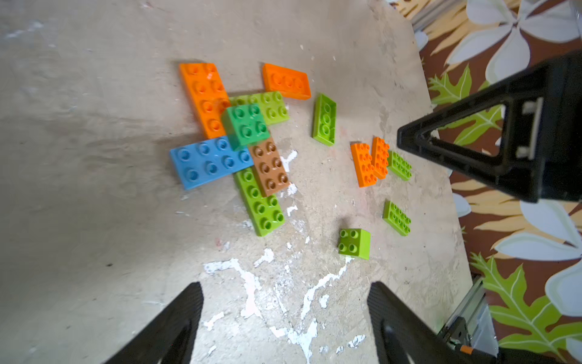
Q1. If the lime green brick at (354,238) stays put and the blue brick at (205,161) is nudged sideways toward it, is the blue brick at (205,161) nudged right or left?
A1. right

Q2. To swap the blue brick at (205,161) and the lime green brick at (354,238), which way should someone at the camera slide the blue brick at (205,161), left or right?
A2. right

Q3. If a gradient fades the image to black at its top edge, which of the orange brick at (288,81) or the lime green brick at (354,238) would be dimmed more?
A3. the orange brick

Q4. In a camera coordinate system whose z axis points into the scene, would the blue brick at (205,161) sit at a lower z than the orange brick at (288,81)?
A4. yes

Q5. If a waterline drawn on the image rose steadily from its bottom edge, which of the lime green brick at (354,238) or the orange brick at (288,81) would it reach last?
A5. the orange brick

